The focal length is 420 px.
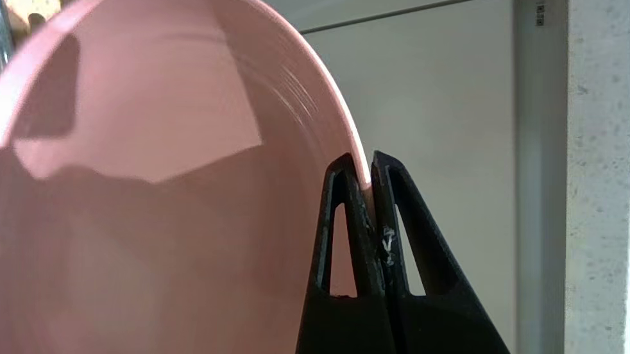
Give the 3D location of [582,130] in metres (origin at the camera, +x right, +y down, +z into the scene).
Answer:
(0.172, -0.030, 0.258)

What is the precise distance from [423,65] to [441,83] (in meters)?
0.021

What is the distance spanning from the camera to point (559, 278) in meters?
0.297

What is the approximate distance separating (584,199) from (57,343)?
0.304 m

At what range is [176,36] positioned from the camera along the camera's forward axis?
0.168 metres

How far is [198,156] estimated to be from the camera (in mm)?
181

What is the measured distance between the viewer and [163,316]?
0.185 m

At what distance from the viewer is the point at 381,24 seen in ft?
1.139

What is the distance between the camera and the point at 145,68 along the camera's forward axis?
0.584ft

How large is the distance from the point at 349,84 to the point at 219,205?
9.12 inches

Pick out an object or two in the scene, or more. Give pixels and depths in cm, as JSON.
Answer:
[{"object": "pink plate", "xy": [122, 207], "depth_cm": 19.1}]

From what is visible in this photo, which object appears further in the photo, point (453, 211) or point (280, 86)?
point (453, 211)

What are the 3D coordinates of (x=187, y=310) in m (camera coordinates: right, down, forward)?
(-0.055, 0.058, 0.182)

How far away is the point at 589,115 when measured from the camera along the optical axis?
254 mm

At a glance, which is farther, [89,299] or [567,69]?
[567,69]

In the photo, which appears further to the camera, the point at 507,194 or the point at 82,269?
the point at 507,194

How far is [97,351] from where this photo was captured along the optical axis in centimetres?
18.3

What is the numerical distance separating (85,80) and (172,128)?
40 millimetres
